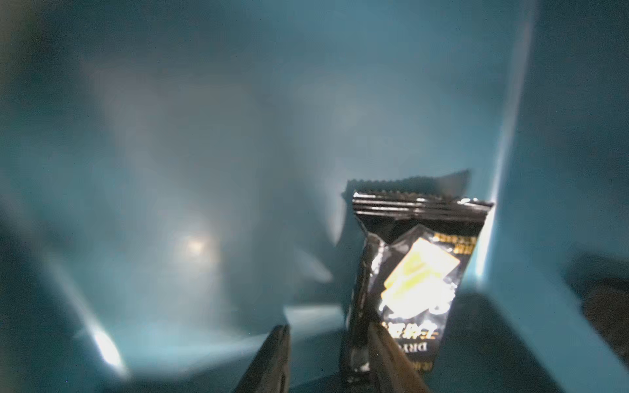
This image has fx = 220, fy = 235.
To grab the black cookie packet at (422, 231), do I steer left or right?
Pretty sure it's right.
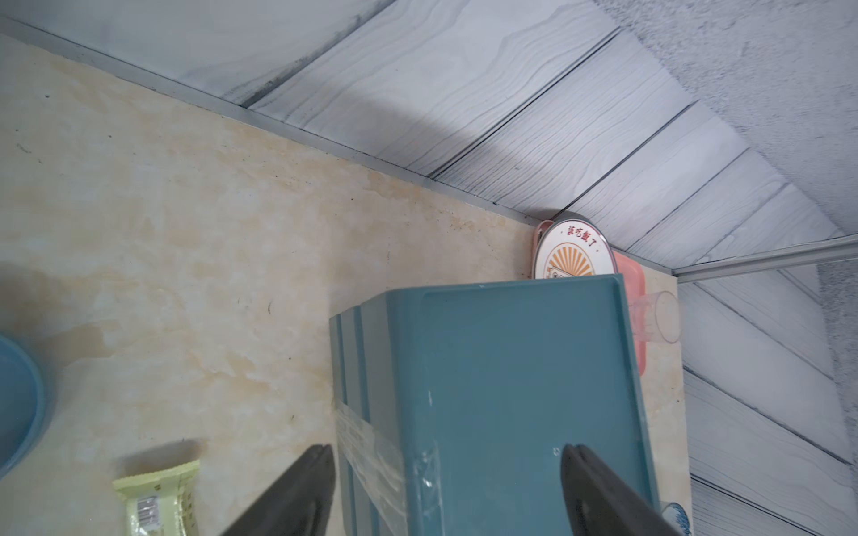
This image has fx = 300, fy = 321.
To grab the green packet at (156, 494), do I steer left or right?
Pretty sure it's left.
